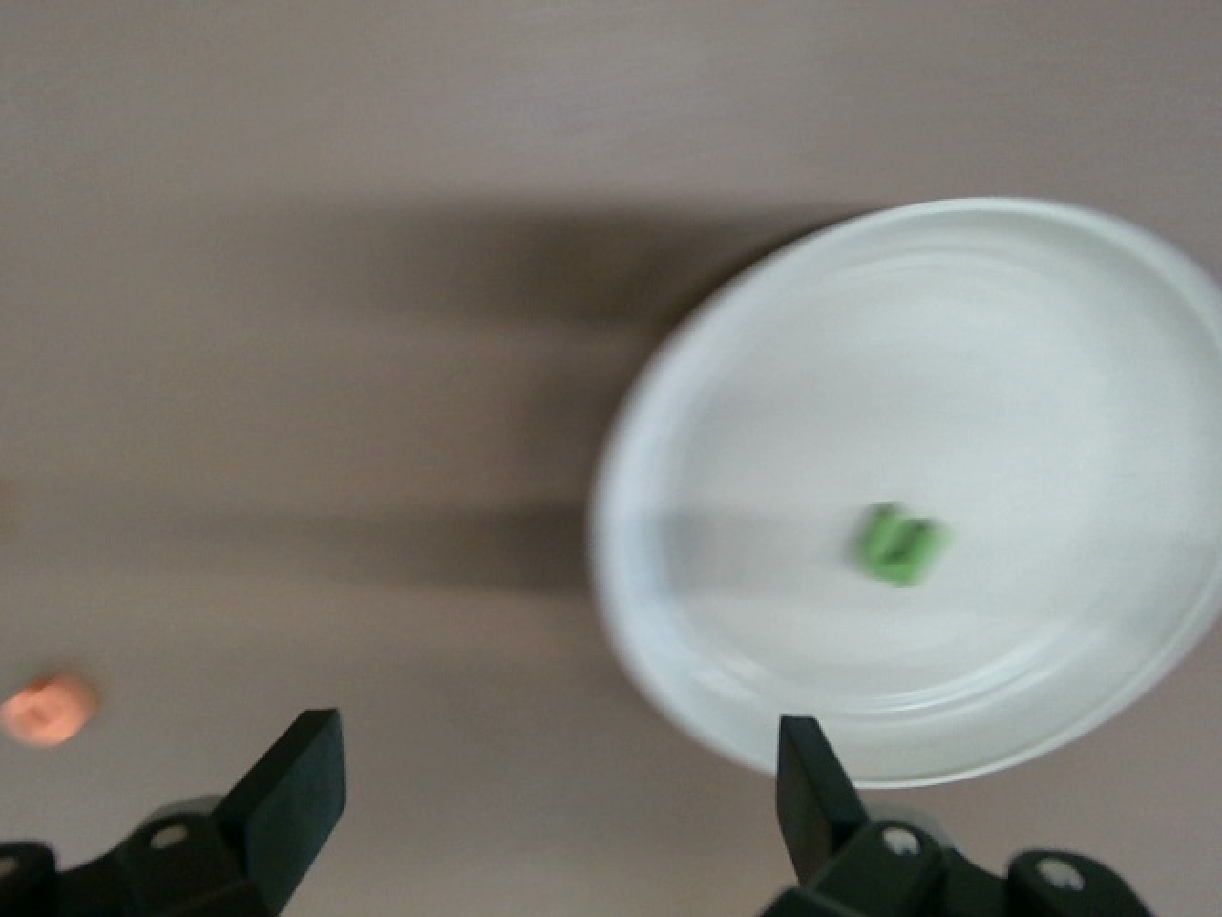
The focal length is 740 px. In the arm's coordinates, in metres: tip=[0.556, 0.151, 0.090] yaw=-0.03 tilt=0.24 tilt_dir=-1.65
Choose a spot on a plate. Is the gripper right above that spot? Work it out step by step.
Plate: pixel (995, 367)
Going straight down, the gripper lands at: (584, 541)
Offset right in the image ≈ 0.126 m
Offset up in the image ≈ 0.062 m
Image right, in the arm's axes = (cos(yaw), sin(yaw)) = (cos(-0.03), sin(-0.03)) = (1.000, -0.030)
Image up, in the arm's axes = (-sin(yaw), cos(yaw)) = (0.030, 1.000)
Move = offset right * image right + offset up * image up = 0.126 * (1.000, -0.030) + 0.062 * (0.030, 1.000) = (0.128, 0.058) m
New position = tip + move = (0.556, 0.151) + (0.128, 0.058) = (0.684, 0.209) m
Distance to move = sqrt(0.128^2 + 0.058^2) = 0.141 m
Lined up (within 0.02 m)? 0.141 >= 0.02, so no
